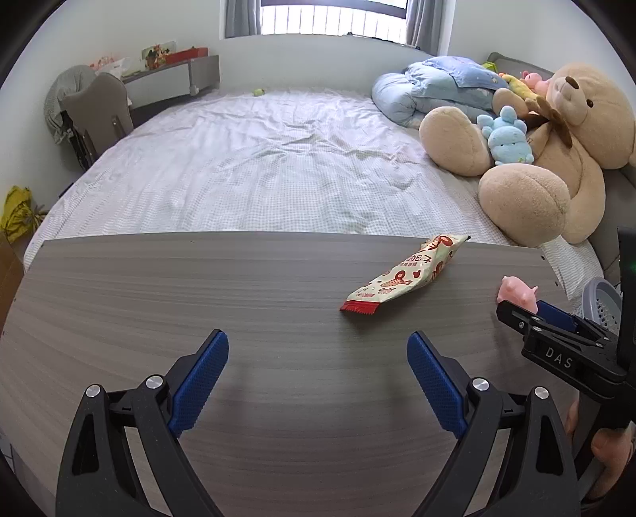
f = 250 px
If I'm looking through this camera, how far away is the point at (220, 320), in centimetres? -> 16.6cm
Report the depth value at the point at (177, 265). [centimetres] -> 19.3cm
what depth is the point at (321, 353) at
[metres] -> 0.156m
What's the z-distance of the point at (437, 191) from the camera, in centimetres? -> 49.9cm
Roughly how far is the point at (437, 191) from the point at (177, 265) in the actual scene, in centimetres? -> 53.4cm
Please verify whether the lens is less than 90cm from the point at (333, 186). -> yes
